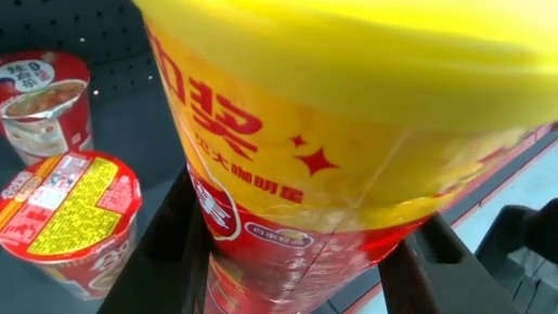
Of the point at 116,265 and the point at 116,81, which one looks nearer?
the point at 116,265

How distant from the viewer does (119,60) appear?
43.3cm

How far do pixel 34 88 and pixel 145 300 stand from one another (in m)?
0.314

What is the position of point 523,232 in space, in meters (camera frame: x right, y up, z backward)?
(0.375, -0.116, -0.559)

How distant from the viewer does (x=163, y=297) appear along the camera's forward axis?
0.068 m

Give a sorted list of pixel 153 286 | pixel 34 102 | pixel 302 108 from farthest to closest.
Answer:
pixel 34 102, pixel 153 286, pixel 302 108

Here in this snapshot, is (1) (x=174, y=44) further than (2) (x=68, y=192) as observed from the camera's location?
No

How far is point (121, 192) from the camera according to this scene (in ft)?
0.804

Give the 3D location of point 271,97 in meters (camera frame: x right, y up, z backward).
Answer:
(-0.001, 0.007, -0.042)

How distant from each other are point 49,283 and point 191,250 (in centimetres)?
28.6

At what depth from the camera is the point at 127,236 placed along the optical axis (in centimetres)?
24.1

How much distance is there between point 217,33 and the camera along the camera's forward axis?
0.128 feet

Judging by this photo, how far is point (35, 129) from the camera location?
0.291m

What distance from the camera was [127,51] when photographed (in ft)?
1.423

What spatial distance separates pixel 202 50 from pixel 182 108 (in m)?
0.015

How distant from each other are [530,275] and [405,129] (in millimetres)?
610

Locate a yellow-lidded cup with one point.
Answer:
[347,115]

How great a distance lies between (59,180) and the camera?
0.243 m
